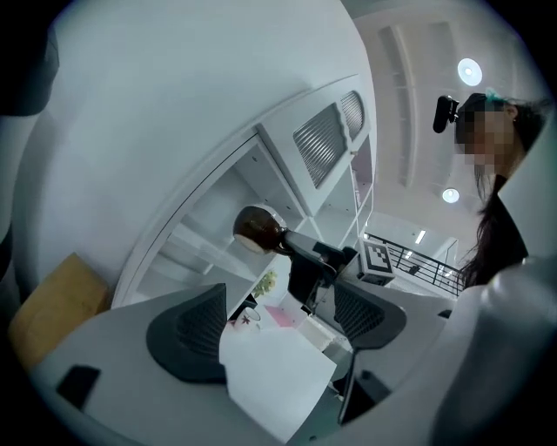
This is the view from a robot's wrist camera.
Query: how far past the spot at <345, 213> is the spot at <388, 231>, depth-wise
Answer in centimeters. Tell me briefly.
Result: It's 352.9 cm farther away.
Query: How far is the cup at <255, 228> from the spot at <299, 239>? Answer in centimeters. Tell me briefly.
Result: About 8.0 cm.
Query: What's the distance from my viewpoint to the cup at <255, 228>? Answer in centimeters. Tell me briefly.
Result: Maybe 23.1 cm.
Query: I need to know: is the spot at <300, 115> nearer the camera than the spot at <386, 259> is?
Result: nope
